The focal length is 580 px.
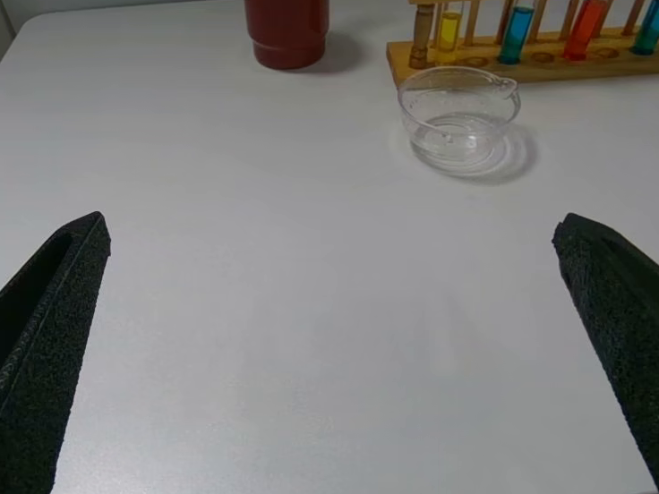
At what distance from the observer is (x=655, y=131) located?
471 mm

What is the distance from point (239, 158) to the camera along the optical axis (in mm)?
451

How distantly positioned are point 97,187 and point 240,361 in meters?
0.200

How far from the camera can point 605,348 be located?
0.109 meters

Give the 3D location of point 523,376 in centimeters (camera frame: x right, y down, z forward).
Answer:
(10.2, 6.9, 31.5)

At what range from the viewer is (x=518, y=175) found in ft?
1.422

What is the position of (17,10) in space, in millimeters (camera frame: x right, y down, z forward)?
(-366, -278, 647)

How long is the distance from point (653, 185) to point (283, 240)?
0.265 meters

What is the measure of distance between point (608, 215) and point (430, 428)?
8.20 inches

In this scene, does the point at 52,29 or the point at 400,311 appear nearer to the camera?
the point at 400,311

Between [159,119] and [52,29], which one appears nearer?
[159,119]

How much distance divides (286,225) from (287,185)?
43 mm

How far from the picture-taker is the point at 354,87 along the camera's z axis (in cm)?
51.7

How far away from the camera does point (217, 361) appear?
1.056 feet

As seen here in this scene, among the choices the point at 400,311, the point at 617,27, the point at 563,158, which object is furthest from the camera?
the point at 617,27

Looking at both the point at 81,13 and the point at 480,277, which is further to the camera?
the point at 81,13

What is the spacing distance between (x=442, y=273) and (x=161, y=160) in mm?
236

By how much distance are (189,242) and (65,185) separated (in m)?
0.124

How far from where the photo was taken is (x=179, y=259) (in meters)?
0.377

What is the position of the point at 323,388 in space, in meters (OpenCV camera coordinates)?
(-0.004, 0.076, 0.309)

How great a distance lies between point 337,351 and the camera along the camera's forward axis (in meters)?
0.327

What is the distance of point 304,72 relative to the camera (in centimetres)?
53.9

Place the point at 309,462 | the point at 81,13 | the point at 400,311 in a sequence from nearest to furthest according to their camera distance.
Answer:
the point at 309,462 → the point at 400,311 → the point at 81,13
